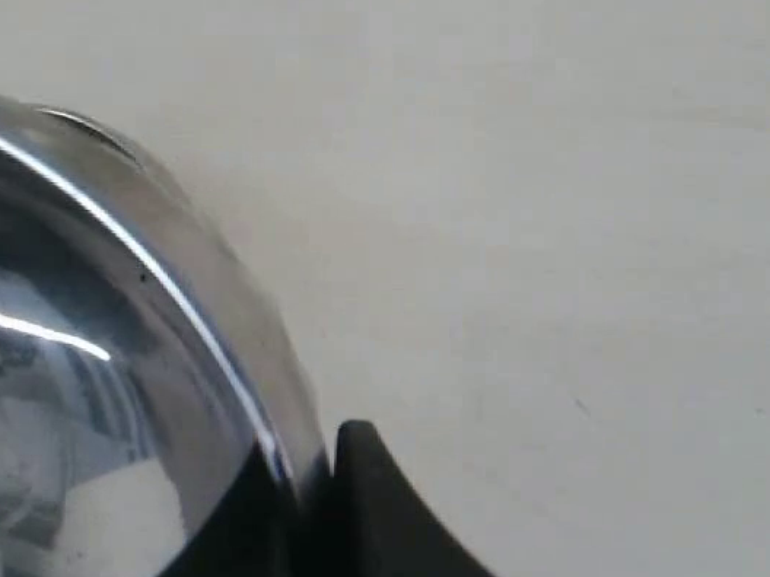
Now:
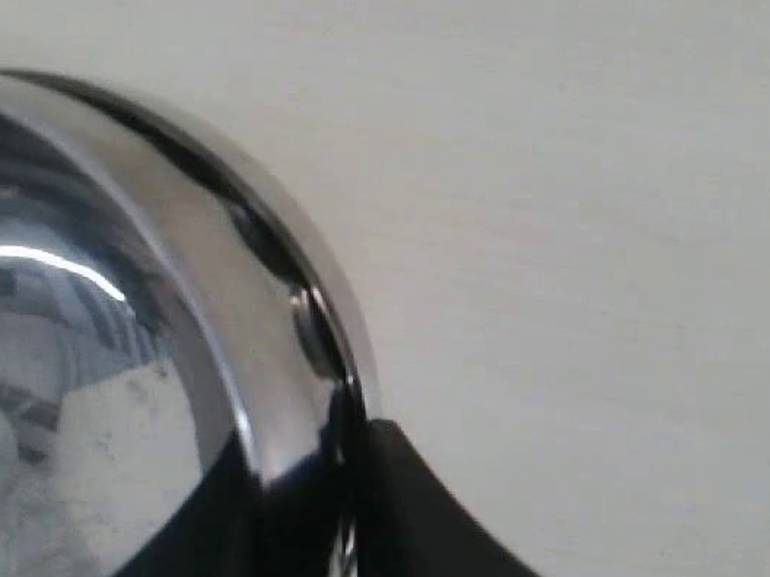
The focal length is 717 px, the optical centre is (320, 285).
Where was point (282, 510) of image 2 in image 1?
on the gripper
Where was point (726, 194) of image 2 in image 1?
[421, 209]
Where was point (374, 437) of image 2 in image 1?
on the gripper
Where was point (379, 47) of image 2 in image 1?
[240, 140]
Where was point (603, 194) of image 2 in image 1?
[359, 213]
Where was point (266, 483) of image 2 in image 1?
on the gripper
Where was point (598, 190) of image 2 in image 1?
[357, 211]
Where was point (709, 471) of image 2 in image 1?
[430, 373]
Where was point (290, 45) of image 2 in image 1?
[193, 141]
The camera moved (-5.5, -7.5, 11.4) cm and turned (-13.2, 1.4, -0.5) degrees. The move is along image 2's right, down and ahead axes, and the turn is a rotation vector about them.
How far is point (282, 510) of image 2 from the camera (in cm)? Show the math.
Same point in image 1: it moves with the camera, so can't triangulate
Depth ≈ 9.7 cm
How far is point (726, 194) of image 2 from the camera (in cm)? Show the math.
Same point in image 1: (421, 209)
Lens distortion: small
Without the rotation = (421, 209) rotated by (13.2, -1.4, 0.5) degrees = (409, 36)
Parallax in x = 409 - 726 = -317 px
Pixels from centre = 409 - 320 = 89 px
Depth = (focal length × move right - pixels from centre × move ahead) / parallax = (717 × (-5.5) - 89 × 11.4) / (-317) = (-3943.5 - 1014.6) / (-317) = -4958.1 / (-317) = 15.6 cm
